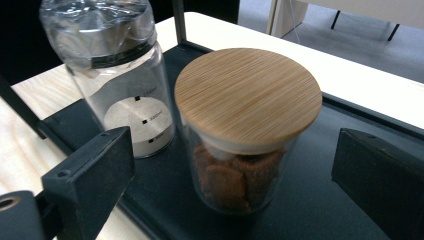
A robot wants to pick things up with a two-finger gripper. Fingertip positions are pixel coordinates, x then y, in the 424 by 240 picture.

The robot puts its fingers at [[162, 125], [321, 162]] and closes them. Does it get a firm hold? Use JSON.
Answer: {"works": true}

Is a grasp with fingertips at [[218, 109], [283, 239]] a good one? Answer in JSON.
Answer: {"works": false, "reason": "finger_hits_object"}

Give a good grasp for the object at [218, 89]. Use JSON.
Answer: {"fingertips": [[166, 114], [323, 137]]}

